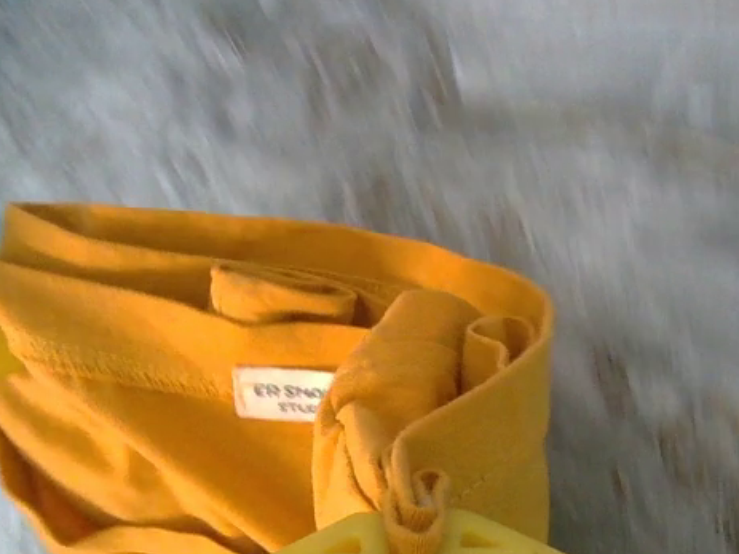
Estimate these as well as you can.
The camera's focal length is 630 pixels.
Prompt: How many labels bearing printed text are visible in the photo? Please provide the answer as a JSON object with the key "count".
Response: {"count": 1}

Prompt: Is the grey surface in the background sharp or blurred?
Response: Blurred, with streaking.

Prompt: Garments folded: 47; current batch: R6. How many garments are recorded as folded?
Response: 47 garments

Prompt: Please tell me the depth of the little white neck label @ 289,393 as seen from the camera.
Response: 15.9cm.

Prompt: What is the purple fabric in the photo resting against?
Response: The fabric is not purple but orange-yellow, and it appears against a grey background.

